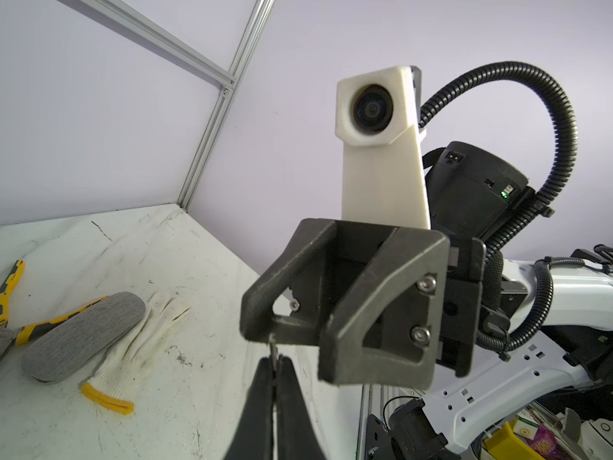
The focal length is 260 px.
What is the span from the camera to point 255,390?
0.247 ft

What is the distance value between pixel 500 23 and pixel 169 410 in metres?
0.875

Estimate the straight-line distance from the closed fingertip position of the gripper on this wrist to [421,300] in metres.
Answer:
0.069

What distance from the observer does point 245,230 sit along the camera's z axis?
802 millimetres

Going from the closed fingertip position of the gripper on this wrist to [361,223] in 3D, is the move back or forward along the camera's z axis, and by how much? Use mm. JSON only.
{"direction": "forward", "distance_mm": 52}

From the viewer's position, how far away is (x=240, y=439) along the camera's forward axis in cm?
6.0

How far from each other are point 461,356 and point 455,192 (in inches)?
4.13

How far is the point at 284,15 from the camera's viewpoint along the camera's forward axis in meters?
0.654

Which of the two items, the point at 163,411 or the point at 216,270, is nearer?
the point at 163,411

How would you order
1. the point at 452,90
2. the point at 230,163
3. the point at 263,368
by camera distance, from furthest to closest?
the point at 230,163, the point at 452,90, the point at 263,368

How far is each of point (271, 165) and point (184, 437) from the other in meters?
0.599

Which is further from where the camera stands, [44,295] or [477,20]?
[477,20]

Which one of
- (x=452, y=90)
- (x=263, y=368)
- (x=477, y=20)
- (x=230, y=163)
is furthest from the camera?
(x=230, y=163)

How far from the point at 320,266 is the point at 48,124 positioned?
0.550 metres

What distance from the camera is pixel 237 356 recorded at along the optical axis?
48.3 cm

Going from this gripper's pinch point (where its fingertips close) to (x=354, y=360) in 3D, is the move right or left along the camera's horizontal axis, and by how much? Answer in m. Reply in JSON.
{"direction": "right", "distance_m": 0.026}

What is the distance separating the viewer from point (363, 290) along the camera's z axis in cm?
9.1

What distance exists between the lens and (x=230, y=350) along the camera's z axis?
48.3 cm

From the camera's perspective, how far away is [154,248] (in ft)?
1.870

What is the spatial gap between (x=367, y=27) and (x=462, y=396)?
703mm

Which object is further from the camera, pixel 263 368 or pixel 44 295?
pixel 44 295

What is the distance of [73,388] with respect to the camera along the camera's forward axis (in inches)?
11.61

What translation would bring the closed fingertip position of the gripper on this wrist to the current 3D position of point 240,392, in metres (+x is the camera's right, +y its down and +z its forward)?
(-0.102, 0.207, 0.336)

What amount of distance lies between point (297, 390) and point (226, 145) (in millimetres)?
784

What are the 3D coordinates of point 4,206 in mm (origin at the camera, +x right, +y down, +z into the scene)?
(-536, -38, 398)

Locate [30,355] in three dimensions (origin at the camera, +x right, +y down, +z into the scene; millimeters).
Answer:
(-325, 139, 270)

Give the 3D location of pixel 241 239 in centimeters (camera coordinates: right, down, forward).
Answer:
(-21.4, 2.7, 81.2)
